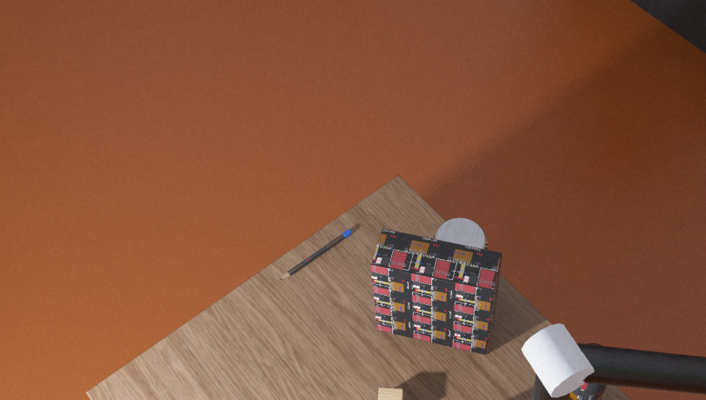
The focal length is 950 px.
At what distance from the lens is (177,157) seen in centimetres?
251.0

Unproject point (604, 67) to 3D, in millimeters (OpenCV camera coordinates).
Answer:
(684, -361, 2583)

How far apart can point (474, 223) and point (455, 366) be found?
218mm

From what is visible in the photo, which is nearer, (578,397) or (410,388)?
(578,397)

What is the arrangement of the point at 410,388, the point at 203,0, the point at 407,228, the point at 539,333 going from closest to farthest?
the point at 539,333
the point at 410,388
the point at 407,228
the point at 203,0

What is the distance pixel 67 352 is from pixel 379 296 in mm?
1115

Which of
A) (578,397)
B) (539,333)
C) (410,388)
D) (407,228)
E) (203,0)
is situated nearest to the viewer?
(539,333)

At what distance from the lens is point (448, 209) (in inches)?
92.98

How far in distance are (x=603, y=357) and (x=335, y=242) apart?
0.641 m

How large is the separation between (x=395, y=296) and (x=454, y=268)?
0.112m

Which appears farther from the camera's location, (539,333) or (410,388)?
(410,388)

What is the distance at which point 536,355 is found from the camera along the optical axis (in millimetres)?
986

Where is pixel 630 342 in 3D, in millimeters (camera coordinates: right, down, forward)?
(623, 320, 2132)

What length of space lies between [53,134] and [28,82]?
0.221m

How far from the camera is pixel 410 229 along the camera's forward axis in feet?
5.151

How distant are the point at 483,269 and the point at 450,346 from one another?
20.4cm

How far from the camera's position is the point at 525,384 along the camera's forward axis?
4.616ft

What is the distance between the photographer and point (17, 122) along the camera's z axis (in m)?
2.615

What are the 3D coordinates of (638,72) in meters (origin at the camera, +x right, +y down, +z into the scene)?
(0.769, -0.342, 2.564)

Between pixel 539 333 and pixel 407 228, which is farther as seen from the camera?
pixel 407 228

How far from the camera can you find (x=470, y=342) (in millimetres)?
1417

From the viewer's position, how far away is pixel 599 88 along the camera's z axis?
8.342ft

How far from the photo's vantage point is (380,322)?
1.446 m
